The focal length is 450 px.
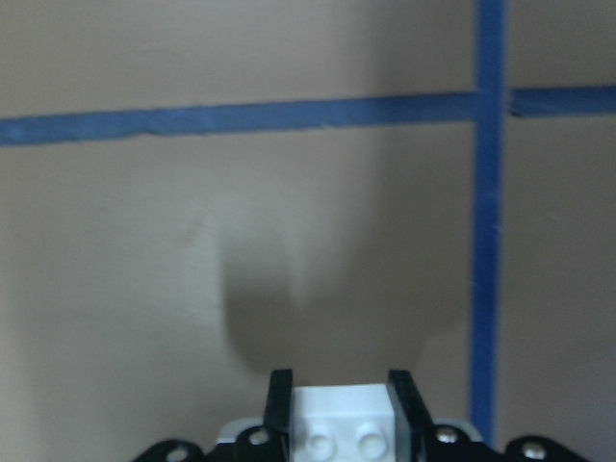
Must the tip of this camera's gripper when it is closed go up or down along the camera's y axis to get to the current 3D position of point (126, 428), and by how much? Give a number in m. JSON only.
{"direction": "down", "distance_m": 0.027}

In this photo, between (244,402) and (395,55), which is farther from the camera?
(244,402)

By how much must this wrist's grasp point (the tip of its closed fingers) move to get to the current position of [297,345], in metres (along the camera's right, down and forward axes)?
(-0.018, -0.011, 0.025)

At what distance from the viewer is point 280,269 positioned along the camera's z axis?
7.13 inches

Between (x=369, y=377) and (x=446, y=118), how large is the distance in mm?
109

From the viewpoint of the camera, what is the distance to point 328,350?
185 mm

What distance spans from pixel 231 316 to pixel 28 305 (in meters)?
0.09

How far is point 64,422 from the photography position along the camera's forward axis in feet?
0.63

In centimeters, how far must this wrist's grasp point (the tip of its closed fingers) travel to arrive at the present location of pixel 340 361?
2.5

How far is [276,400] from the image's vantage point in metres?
0.13

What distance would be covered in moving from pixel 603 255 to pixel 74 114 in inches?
8.50

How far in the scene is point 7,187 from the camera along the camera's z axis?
0.584ft

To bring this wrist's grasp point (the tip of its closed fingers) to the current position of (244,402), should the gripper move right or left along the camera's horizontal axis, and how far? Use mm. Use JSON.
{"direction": "left", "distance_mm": 40}

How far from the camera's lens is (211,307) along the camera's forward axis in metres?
0.18

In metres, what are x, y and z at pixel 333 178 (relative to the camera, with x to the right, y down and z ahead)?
(0.008, -0.020, 0.175)

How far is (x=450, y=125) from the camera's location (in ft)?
0.56

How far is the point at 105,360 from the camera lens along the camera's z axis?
0.19m

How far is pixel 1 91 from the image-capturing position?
0.17 meters

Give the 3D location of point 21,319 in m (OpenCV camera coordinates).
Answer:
(-0.121, 0.037, 0.185)

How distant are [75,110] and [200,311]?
0.09m

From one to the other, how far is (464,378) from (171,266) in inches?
5.09

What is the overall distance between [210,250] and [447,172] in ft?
0.33

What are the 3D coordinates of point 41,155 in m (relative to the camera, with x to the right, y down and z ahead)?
(-0.107, -0.030, 0.176)
